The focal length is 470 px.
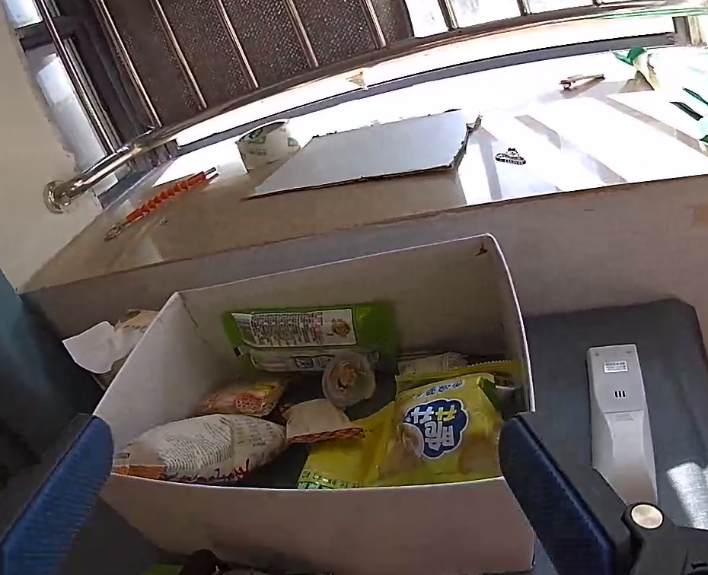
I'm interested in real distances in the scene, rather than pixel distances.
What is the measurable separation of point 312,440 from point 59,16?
1.056 metres

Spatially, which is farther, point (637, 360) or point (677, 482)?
point (637, 360)

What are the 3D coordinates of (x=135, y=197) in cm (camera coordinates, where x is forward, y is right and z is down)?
(85.9, -43.6, -18.3)

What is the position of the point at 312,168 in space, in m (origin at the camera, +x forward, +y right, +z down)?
(0.600, -0.053, -0.156)

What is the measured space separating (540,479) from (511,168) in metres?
0.381

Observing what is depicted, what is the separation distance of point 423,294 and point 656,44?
777mm

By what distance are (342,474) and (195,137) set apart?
3.158 feet

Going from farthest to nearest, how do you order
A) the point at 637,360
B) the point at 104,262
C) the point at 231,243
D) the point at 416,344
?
1. the point at 104,262
2. the point at 231,243
3. the point at 416,344
4. the point at 637,360

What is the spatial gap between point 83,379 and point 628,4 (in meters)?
1.103

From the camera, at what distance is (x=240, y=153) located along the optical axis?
710 millimetres

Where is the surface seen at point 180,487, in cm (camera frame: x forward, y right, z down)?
(22.4, -9.1, 10.9)

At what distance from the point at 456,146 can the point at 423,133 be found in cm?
9.0

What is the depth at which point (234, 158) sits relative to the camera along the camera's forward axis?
81.7cm

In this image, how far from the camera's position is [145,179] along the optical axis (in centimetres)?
98.5

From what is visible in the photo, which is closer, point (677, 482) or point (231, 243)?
point (677, 482)

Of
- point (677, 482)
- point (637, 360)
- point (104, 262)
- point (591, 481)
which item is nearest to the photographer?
point (591, 481)

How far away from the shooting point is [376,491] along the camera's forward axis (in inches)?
7.60

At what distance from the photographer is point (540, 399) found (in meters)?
0.345

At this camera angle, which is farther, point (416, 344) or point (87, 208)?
point (87, 208)

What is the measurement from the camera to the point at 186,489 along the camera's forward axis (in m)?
0.224

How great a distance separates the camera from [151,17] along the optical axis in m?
0.755

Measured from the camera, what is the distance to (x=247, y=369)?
1.462 ft

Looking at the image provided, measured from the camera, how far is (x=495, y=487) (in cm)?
17.9
